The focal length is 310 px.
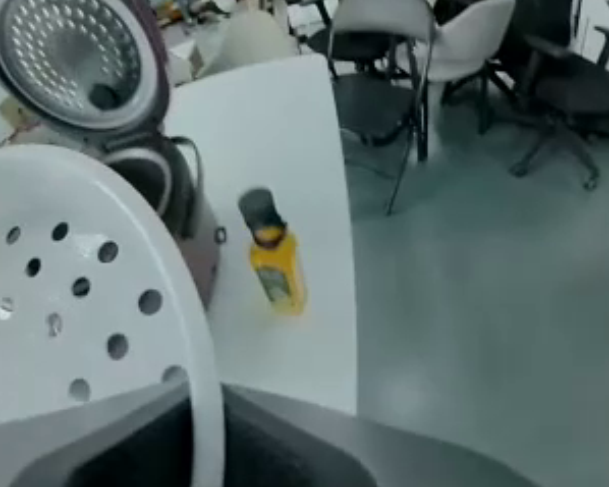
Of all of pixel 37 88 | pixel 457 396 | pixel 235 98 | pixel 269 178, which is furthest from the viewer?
pixel 457 396

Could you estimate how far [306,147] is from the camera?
622 mm

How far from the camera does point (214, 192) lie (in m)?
0.583

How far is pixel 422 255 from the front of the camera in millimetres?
1329

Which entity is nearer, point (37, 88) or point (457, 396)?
point (37, 88)

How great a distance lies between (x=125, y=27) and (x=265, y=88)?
0.564 m

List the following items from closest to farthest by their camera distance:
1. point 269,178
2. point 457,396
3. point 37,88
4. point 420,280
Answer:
point 37,88 < point 269,178 < point 457,396 < point 420,280

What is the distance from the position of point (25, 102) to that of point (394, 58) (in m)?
1.478

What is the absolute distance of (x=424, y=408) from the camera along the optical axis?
1.023m

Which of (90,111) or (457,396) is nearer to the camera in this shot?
(90,111)

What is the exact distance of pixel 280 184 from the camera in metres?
0.576

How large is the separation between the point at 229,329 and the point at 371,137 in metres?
0.939

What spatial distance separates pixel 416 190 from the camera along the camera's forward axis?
150.5 cm

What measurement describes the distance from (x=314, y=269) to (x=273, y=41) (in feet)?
3.703

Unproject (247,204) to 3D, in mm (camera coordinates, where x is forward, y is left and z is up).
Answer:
(283, 52, 36)

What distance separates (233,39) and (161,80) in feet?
3.864

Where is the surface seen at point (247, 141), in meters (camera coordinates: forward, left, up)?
(0.665, 0.121, 0.230)

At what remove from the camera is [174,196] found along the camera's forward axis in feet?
1.089

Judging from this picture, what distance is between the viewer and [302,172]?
58.5cm

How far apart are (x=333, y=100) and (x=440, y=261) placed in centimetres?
87.5

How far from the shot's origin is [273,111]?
71.6 centimetres

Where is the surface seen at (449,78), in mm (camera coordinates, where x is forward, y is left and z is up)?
(1260, -659, 694)

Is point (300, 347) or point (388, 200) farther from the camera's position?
point (388, 200)
